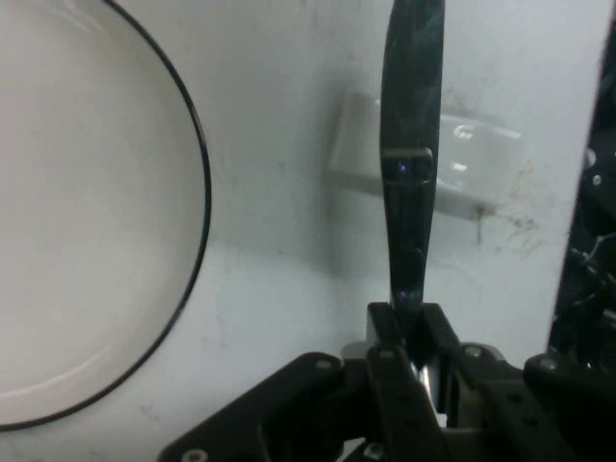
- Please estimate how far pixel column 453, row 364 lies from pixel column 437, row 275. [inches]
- The distance is about 4.3 in.
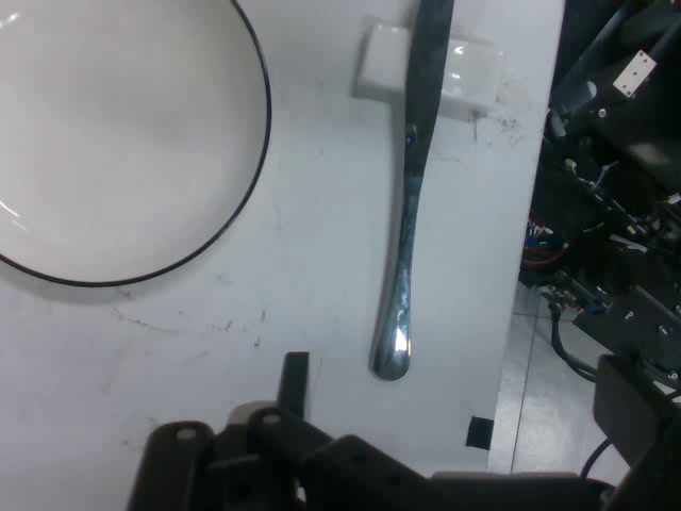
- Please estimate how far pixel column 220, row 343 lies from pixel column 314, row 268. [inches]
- The distance is about 2.6 in.
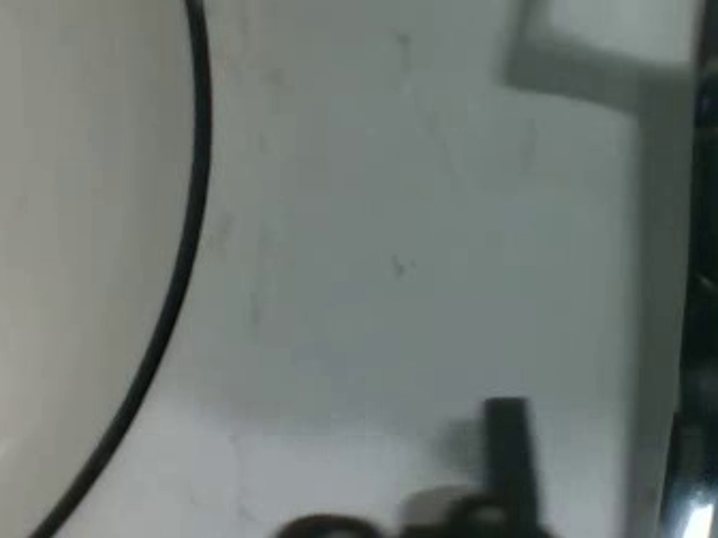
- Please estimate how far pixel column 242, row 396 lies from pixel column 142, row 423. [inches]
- The distance is about 0.6 in.
